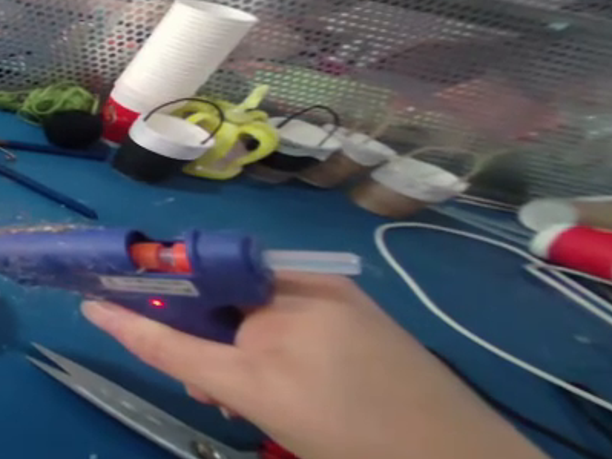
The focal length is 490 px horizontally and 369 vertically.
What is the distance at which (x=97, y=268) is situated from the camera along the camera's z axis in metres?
0.184

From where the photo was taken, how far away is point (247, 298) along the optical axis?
0.189 metres

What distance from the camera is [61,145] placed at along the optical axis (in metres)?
0.517

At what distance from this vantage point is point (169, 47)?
0.504m

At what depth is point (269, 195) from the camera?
667 millimetres

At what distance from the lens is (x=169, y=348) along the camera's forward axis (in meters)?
0.201
